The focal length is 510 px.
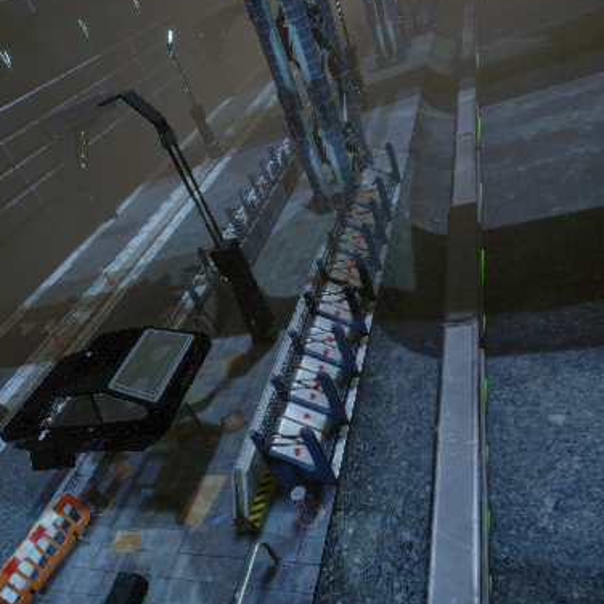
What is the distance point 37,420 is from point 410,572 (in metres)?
6.82

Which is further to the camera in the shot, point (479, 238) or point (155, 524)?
point (479, 238)

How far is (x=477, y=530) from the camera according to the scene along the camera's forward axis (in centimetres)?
689

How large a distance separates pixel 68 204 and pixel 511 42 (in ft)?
74.2

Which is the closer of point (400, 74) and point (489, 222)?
point (489, 222)

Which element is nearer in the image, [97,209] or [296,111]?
[296,111]

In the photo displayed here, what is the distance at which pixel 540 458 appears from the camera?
8316 millimetres

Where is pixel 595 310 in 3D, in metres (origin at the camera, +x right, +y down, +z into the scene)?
(5.78, 0.26, 10.66)

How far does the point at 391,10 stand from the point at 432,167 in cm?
1218

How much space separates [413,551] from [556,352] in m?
4.90

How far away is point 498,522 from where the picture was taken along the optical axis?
7.63 m

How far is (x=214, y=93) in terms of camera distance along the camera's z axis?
123 feet

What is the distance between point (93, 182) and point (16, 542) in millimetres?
18122

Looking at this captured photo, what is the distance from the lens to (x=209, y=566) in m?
7.33

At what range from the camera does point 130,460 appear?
9.95 meters

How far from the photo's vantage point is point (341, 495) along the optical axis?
782 cm

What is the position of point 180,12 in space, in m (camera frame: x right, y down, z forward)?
(-7.84, -18.07, 34.62)

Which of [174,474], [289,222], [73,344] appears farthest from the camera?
[289,222]

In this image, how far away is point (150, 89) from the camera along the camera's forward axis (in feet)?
98.8

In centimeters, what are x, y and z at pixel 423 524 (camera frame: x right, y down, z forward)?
(191, 355, 790)

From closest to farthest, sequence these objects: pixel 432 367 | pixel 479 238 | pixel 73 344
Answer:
pixel 432 367 < pixel 479 238 < pixel 73 344

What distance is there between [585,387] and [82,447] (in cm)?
884

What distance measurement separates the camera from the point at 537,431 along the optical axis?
876cm
